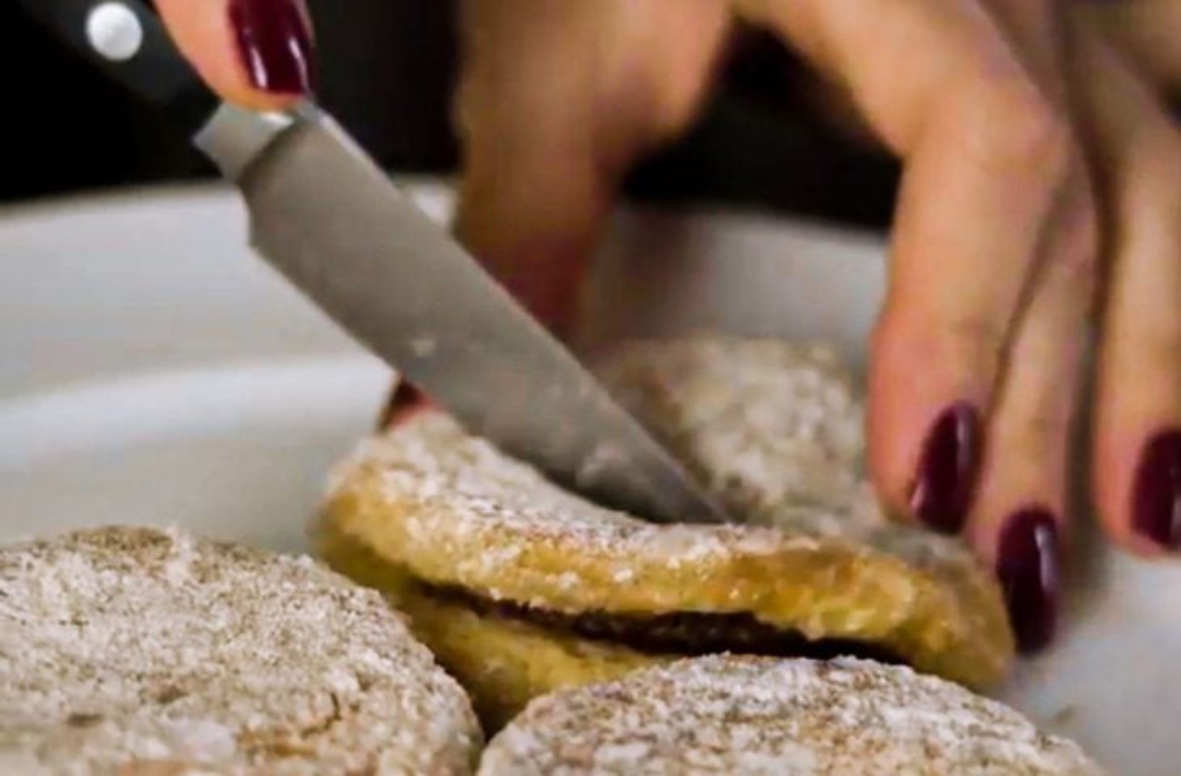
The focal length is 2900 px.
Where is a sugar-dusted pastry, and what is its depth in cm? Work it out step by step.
Position in the image: (664, 581)
Opposite edges: (319, 532), (989, 576)
Size in the image = √((989 - 319)² + (576 - 532)²) = 671 px
Actual size ≈ 6.3 cm
Distance from the camera = focal length · actual size / size in the image = 2900 · 6.3 / 671 = 27.2 cm
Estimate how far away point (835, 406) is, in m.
0.30
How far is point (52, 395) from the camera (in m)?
0.32
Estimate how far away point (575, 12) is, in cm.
34.3
